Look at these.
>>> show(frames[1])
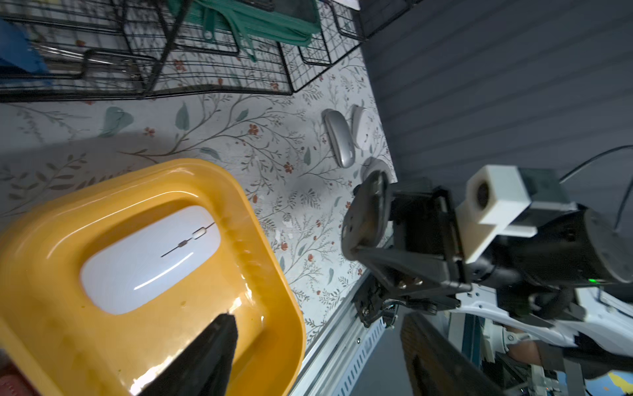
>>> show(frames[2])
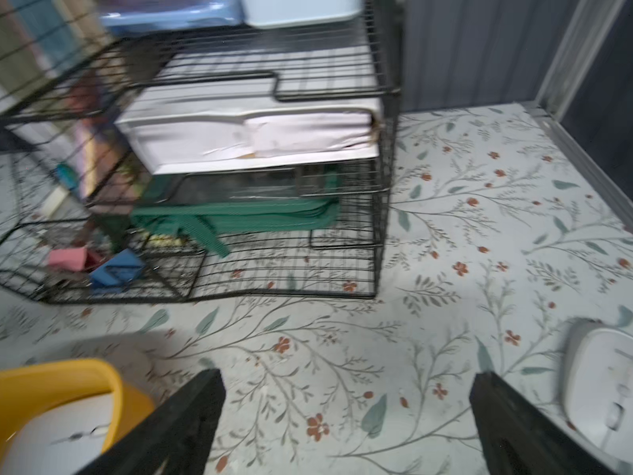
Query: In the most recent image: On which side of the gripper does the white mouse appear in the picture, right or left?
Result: Right.
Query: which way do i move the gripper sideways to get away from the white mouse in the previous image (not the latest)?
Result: Right.
